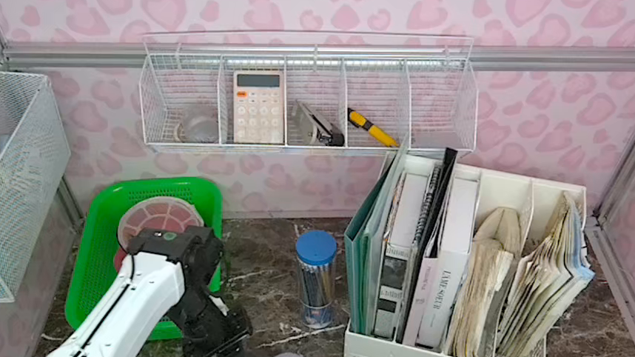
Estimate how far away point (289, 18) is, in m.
0.94
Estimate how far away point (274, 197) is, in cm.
123.4
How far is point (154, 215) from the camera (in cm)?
116.6
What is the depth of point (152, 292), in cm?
58.1
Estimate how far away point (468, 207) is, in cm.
87.5
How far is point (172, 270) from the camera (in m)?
0.61
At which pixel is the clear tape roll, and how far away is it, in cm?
(200, 129), 95.3 cm
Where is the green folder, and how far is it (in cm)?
(363, 231), 76.6 cm
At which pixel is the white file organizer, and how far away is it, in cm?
(469, 271), 87.1 cm
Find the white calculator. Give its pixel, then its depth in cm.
(258, 95), 96.1 cm
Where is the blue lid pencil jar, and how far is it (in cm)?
(317, 249), 90.4 cm
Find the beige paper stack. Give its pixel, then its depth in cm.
(471, 335), 89.4 cm
